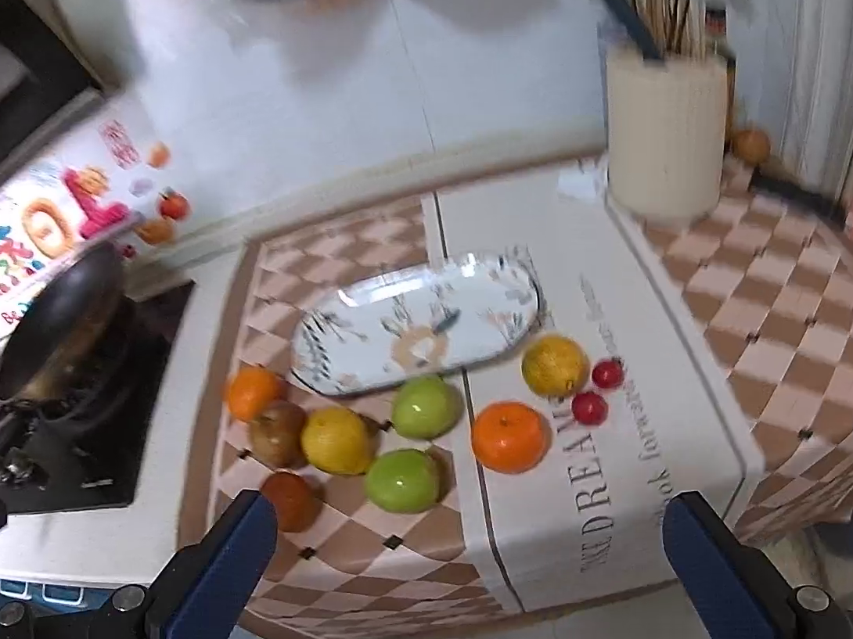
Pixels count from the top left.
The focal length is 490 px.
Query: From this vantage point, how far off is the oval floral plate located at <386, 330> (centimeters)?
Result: about 54.0 cm
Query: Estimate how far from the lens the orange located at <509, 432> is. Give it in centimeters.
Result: about 39.3 cm
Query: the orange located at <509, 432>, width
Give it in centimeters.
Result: about 6.6 cm
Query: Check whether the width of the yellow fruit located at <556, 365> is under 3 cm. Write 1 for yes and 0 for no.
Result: 0
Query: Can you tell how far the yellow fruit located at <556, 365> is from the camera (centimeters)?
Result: about 42.4 cm
